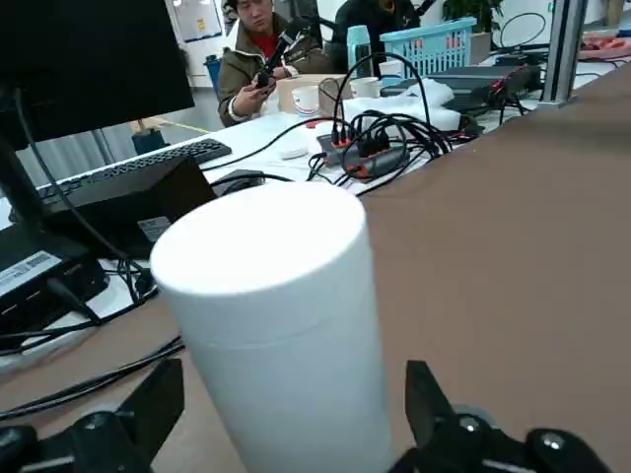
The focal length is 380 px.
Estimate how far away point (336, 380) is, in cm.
10.2
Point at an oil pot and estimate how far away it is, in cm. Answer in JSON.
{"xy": [270, 325], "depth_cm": 8.6}
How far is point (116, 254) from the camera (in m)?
0.455
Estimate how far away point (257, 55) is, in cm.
167.4
